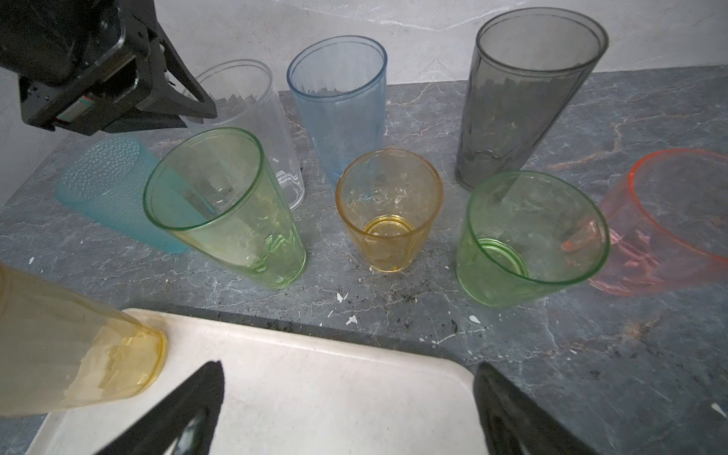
Comparing the point at (477,397) with the point at (404,389), the nearer to the camera is the point at (477,397).
Along the camera's viewing axis, the point at (590,313) is 218mm out.
Comparing how far the point at (460,187) and the point at (53,212) are from the camera, the farther is the point at (53,212).
Given the point at (48,209) and the point at (379,121), the farther one from the lens is the point at (48,209).
